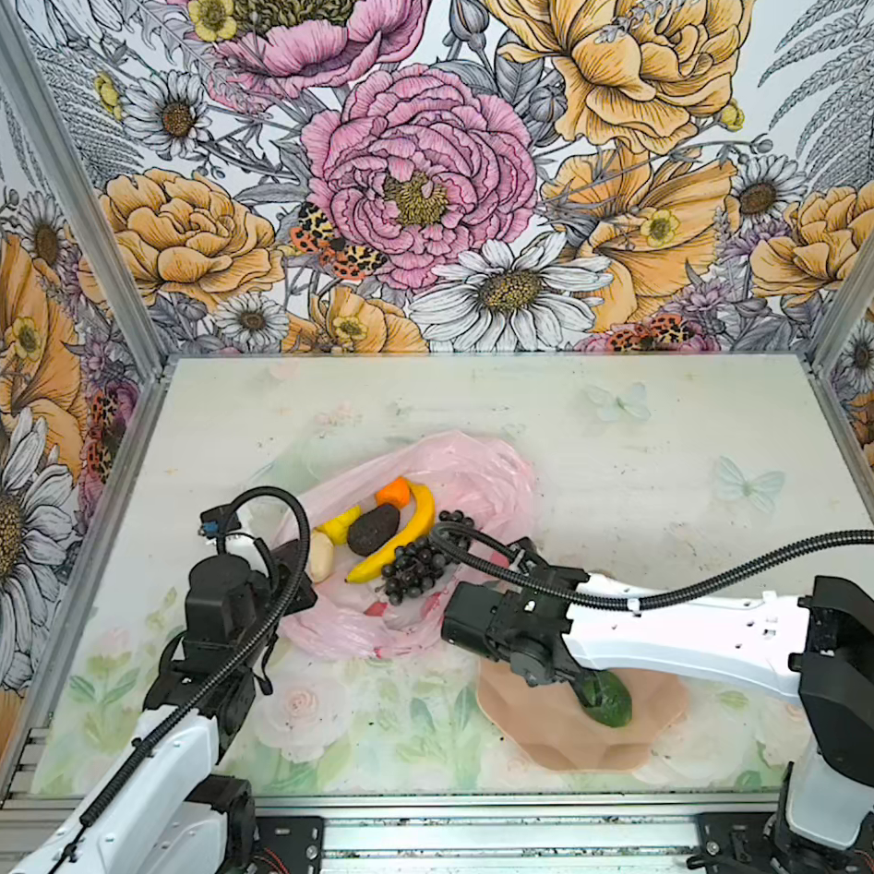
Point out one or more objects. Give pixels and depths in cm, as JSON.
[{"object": "dark brown fake fruit", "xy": [368, 530], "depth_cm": 95.6}, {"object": "yellow fake lemon", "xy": [338, 528], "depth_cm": 95.7}]
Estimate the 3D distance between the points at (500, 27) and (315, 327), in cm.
57.6
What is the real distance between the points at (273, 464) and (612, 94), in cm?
72.4
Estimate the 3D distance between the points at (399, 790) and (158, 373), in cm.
83.2
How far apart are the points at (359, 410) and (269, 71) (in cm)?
50.6
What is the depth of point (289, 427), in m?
1.16
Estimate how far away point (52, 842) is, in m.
0.46
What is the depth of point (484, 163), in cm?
100.4
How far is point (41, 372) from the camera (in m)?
0.95
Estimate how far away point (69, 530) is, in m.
1.02
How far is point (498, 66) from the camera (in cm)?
90.5
